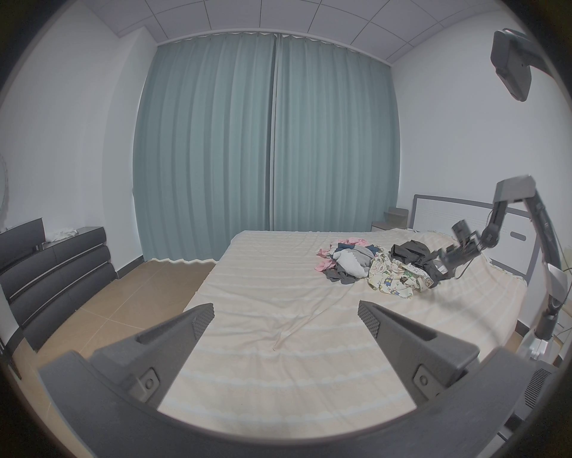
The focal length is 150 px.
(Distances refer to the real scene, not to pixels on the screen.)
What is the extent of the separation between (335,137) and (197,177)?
158.3 cm

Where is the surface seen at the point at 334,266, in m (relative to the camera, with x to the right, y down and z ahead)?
(0.237, 0.183, 0.721)

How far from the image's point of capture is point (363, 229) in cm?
188.0

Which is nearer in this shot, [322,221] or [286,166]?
[286,166]

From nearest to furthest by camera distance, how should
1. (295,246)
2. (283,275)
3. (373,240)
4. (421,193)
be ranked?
(283,275), (295,246), (373,240), (421,193)

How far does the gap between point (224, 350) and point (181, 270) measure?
1.525 m

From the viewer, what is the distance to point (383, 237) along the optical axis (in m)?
1.306

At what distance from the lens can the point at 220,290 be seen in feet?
1.803

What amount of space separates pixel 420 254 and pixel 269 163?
1.448 metres

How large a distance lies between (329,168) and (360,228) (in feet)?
2.813

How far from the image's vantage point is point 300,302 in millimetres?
505

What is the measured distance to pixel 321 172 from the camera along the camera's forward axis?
5.326 feet

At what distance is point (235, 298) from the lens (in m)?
0.512

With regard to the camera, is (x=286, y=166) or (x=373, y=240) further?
(x=286, y=166)

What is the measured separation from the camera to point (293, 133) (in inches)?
57.95

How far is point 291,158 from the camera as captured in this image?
1.534m

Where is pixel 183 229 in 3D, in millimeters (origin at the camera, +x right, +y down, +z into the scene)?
(-1178, 7, 1569)

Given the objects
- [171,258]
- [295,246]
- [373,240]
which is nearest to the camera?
[295,246]

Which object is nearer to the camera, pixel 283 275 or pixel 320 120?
pixel 283 275

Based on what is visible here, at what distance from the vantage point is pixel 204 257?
1.695 meters

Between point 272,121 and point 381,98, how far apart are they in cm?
158.1

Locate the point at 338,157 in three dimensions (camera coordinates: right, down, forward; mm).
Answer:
(598, -809, 1608)

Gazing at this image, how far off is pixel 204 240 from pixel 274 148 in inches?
49.56
